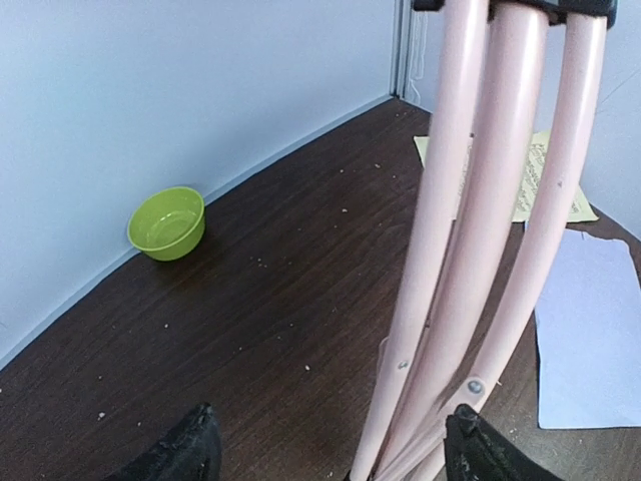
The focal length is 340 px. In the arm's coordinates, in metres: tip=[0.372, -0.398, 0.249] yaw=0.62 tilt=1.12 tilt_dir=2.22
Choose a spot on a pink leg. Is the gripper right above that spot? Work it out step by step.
Pink leg: pixel (466, 15)
Spot straight below the gripper: (345, 466)
Offset right in the image: about 0.043 m
Offset up in the image: about 0.083 m
Image right, in the arm's axes = (cos(yaw), sin(yaw)) = (cos(0.62), sin(0.62)) = (0.814, 0.581)
Image up, in the arm's axes = (-sin(yaw), cos(yaw)) = (-0.581, 0.814)
Move = offset right * image right + offset up * image up = 0.043 * (0.814, 0.581) + 0.083 * (-0.581, 0.814) = (-0.013, 0.093) m
Goal = tip + move = (0.372, -0.398) + (-0.013, 0.093) = (0.359, -0.305) m
Length of the move = sqrt((-0.013)^2 + 0.093^2) = 0.094 m
Lined up (within 0.02 m)? 0.094 >= 0.02, so no
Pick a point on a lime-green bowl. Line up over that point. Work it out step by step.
Lime-green bowl: pixel (165, 229)
Spot straight below the gripper: (345, 466)
Offset right in the image: about -0.250 m
Offset up in the image: about 0.284 m
Image right, in the arm's axes = (cos(yaw), sin(yaw)) = (cos(0.62), sin(0.62)) = (0.814, 0.581)
Image up, in the arm's axes = (-sin(yaw), cos(yaw)) = (-0.581, 0.814)
Move = offset right * image right + offset up * image up = -0.250 * (0.814, 0.581) + 0.284 * (-0.581, 0.814) = (-0.369, 0.086) m
Goal = tip + move = (0.372, -0.398) + (-0.369, 0.086) = (0.003, -0.312) m
Length of the move = sqrt((-0.369)^2 + 0.086^2) = 0.379 m
Lined up already (within 0.02 m)? 0.379 >= 0.02, so no
